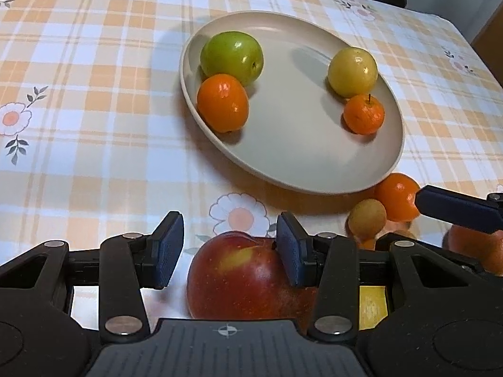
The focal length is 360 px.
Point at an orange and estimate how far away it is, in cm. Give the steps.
Position in the image: (221, 98)
Endpoints: (217, 74), (227, 131)
Size in the image = √((227 − 217)² + (131 − 74)²) = 58 px
True size ≈ 4.0 cm
Distance = focal length × true size / size in the image = 360 × 4.0 / 58 = 24.8 cm
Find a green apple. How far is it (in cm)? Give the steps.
Position in the image: (234, 53)
Endpoints: (202, 48), (263, 64)
Size in the image = √((263 − 202)² + (64 − 48)²) = 63 px
True size ≈ 4.8 cm
Distance = focal length × true size / size in the image = 360 × 4.8 / 63 = 27.4 cm
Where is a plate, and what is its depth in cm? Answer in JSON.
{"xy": [295, 141], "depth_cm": 27.3}
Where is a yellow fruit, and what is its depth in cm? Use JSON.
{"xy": [353, 70], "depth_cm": 29.4}
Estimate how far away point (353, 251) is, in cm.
9.2
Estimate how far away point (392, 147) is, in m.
0.272
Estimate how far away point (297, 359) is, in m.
0.052
